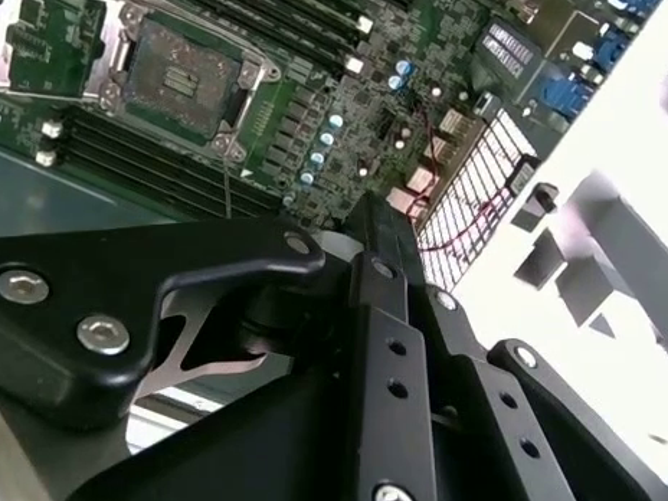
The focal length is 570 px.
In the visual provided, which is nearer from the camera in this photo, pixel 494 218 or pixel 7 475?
pixel 7 475

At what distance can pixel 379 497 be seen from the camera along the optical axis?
0.063m

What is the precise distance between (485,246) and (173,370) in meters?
0.149

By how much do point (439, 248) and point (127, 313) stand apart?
0.221 meters

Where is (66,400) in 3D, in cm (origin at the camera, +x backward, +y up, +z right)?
(-6.7, -1.8, -3.2)

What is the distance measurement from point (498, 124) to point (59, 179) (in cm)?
27.1

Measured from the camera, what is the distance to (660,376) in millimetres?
465

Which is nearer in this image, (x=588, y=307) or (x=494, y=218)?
(x=494, y=218)

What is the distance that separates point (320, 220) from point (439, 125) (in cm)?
10.0

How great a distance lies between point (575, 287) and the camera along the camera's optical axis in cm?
40.8

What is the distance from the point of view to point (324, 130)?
350mm

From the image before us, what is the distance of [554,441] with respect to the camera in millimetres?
101

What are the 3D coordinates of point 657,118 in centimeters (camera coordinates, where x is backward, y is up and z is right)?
(-35.4, 8.2, 20.1)

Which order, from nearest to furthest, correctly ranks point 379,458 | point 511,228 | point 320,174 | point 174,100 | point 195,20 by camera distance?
point 379,458 < point 511,228 < point 195,20 < point 174,100 < point 320,174

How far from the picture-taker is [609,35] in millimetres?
211

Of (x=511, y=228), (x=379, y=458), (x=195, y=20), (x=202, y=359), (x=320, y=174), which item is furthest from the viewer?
(x=320, y=174)

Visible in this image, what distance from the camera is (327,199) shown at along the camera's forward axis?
0.374 meters

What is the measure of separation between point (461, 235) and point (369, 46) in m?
0.121

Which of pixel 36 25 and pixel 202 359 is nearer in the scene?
pixel 202 359

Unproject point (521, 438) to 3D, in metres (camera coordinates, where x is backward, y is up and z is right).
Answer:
(-0.083, -0.028, 0.028)

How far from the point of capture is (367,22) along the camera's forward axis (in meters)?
0.301

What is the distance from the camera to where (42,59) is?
337 mm

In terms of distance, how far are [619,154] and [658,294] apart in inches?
4.01
